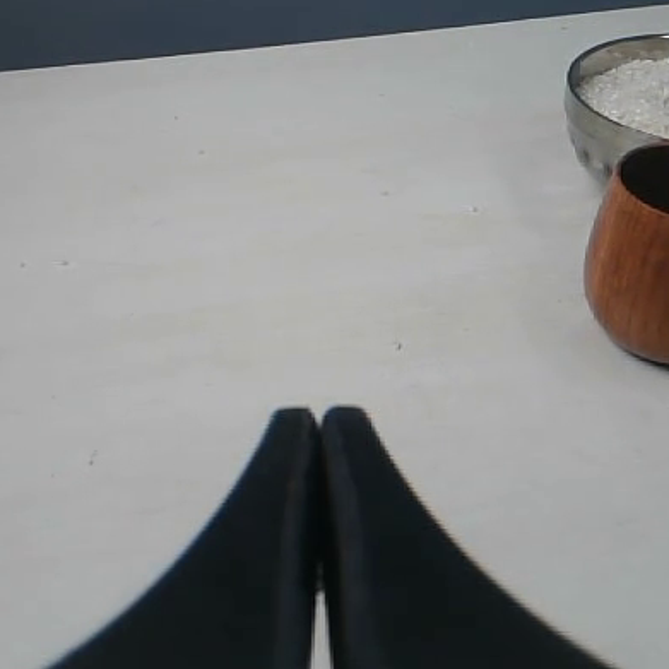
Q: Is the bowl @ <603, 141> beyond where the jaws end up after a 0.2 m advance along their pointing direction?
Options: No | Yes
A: Yes
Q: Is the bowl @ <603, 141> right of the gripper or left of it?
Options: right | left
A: right
